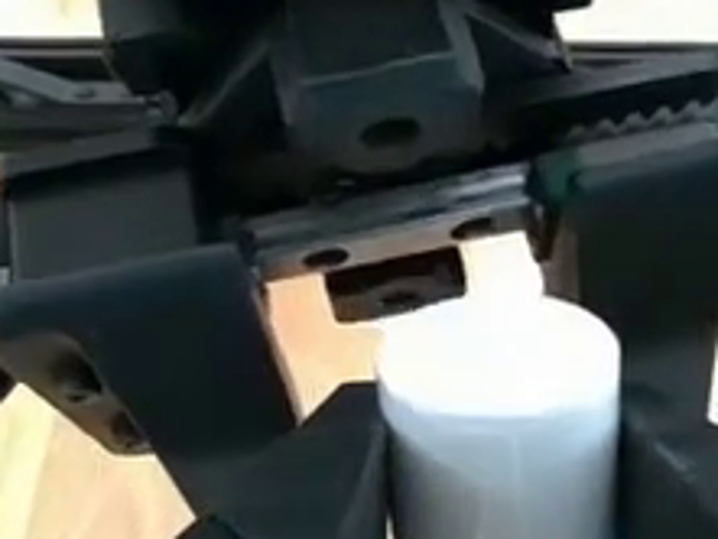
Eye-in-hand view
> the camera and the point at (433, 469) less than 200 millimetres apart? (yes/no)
Yes
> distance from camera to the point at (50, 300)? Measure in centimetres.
Around 11.3 centimetres
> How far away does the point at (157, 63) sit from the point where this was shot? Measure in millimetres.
Around 122 millimetres
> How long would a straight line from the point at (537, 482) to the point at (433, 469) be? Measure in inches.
Around 0.4 inches
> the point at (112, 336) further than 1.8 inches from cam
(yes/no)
Yes
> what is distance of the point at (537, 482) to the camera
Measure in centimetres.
Around 9.0 centimetres
